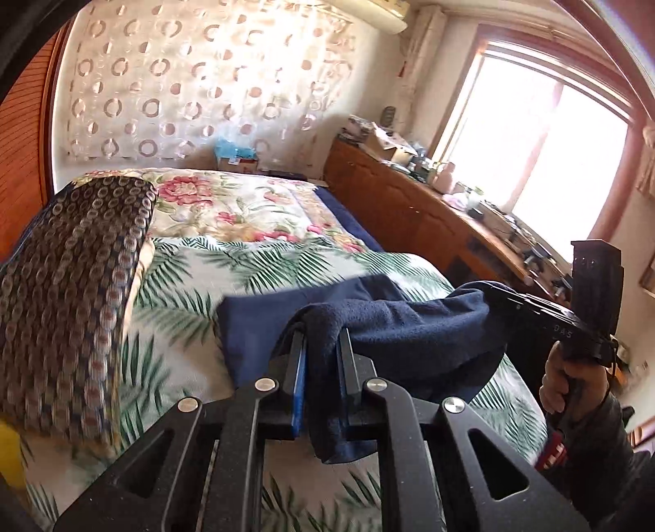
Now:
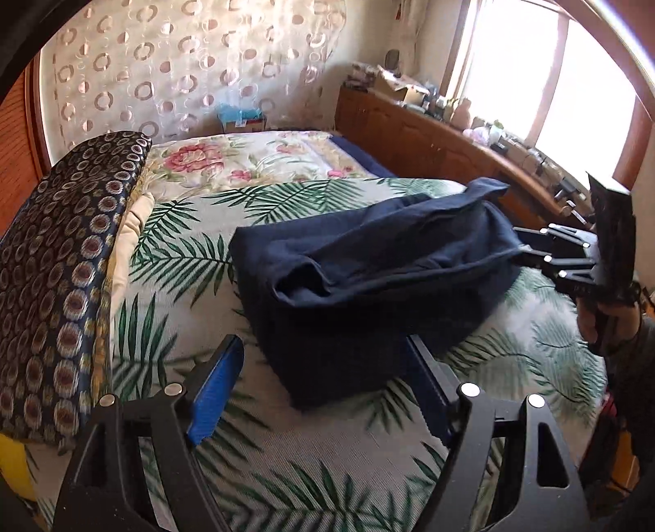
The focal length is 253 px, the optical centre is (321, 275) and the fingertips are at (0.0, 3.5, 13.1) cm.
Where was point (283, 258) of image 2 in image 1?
[258, 327]
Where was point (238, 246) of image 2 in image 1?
[223, 312]
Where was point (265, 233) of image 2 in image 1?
[245, 304]
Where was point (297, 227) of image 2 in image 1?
[270, 300]
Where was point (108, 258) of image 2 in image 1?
[125, 305]
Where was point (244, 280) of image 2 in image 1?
[226, 341]
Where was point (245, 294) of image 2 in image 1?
[227, 349]
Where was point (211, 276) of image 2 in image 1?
[199, 328]
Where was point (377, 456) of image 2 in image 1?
[314, 479]
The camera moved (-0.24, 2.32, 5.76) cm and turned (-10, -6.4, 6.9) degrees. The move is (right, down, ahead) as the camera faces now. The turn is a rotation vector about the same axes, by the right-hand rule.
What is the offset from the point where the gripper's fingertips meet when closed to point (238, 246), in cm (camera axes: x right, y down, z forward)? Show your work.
Match in image 1: (223, 312)
Lens distortion: too large to triangulate
Depth by eye ≈ 17.4 cm
Right of the camera ≈ -5.9 cm
Down from the camera ≈ -2.0 cm
Offset = (right, down, depth) - fingertips = (-5.9, -2.0, 17.4) - (0.0, 3.5, 13.1) = (-5.9, -5.5, 4.3) cm
Would the fingertips close on that exact spot? no
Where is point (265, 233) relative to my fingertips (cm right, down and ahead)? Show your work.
Match in image 1: (245, 304)
Lens distortion: too large to triangulate
Depth by eye ≈ 18.2 cm
Right of the camera = (x - centre x) × depth / focal length = (265 - 321) × 18.2 / 253 = -4.0 cm
Down from the camera = (y - centre y) × depth / focal length = (233 - 275) × 18.2 / 253 = -3.0 cm
Offset = (right, down, depth) - fingertips = (-4.0, -3.0, 18.2) - (0.0, 3.5, 13.1) = (-4.0, -6.5, 5.1) cm
Would the fingertips close on that exact spot? no
